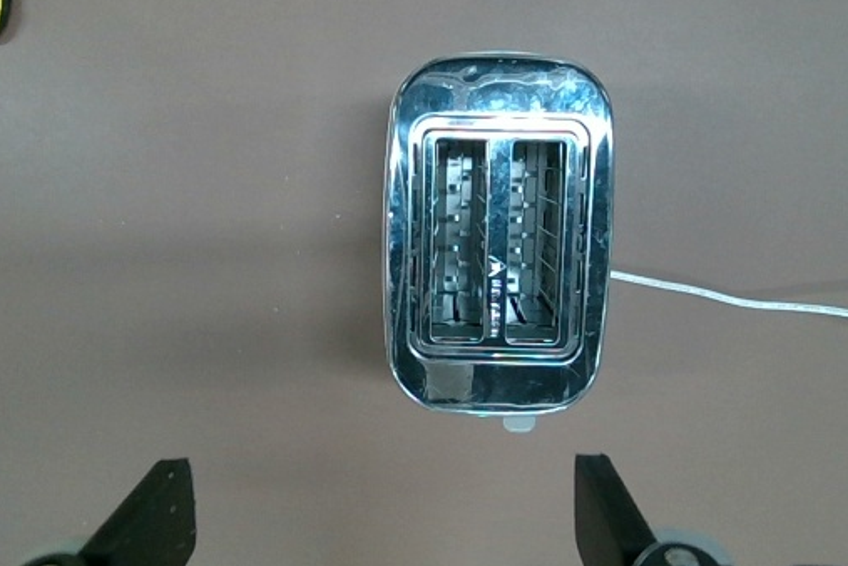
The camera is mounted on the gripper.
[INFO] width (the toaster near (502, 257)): 155 mm
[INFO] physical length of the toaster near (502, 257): 247 mm
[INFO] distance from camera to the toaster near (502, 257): 440 mm
